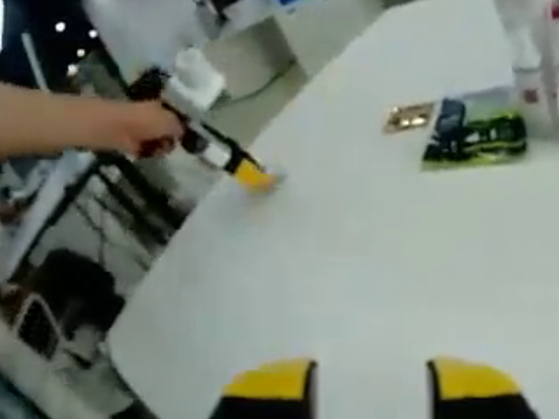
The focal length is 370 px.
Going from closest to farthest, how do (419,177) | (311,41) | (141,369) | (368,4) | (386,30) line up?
(419,177), (141,369), (386,30), (368,4), (311,41)

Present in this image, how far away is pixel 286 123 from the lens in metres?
0.67

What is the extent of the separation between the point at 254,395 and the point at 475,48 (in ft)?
2.05

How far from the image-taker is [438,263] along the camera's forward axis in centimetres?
27.2

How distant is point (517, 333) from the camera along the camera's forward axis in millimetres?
192

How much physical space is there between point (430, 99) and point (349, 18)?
2340mm

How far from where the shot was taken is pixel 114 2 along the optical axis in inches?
141.49

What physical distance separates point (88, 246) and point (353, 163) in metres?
1.57

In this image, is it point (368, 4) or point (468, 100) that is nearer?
point (468, 100)

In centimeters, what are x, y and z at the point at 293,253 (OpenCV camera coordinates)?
(1.4, 4.6, 38.7)

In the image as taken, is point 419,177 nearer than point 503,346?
No

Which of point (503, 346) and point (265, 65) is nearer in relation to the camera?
point (503, 346)

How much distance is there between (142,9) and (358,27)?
112.79 inches

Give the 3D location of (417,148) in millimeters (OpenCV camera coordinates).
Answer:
(157, -71, 396)

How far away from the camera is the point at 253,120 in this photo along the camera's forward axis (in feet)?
10.30

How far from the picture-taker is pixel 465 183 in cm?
31.5

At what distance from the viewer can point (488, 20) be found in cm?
57.3

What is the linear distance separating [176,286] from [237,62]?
3416 millimetres

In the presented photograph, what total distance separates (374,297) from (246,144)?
2603 mm

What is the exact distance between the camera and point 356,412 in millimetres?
224

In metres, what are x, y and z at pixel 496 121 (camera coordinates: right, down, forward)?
(0.235, -0.098, 0.344)

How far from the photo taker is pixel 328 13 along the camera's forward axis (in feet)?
8.10

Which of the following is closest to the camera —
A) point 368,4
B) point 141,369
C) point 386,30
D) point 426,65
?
point 141,369
